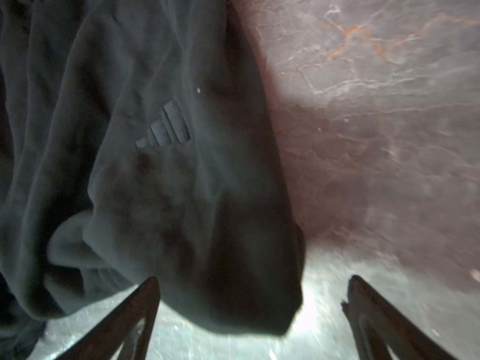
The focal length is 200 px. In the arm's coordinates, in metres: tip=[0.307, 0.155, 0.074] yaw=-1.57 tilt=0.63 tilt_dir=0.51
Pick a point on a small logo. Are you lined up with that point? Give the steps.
Small logo: at (165, 127)
Where the gripper would land if lowered vertically: (275, 251)
Offset right in the picture ≈ -0.080 m
Offset up in the picture ≈ 0.089 m
Picture right, in the arm's axes = (cos(yaw), sin(yaw)) = (cos(-1.57), sin(-1.57)) = (0.001, -1.000)
Picture up, in the arm's axes = (-sin(yaw), cos(yaw)) = (1.000, 0.001)
Move = offset right × picture right + offset up × picture up = -0.080 × (0.001, -1.000) + 0.089 × (1.000, 0.001) = (0.089, 0.080) m
Target = tip + move = (0.307, 0.155) + (0.089, 0.080) = (0.396, 0.235) m
Length of the move = √(0.089² + 0.080²) = 0.120 m
Lined up (within 0.02 m)? 0.120 ≥ 0.02, so no
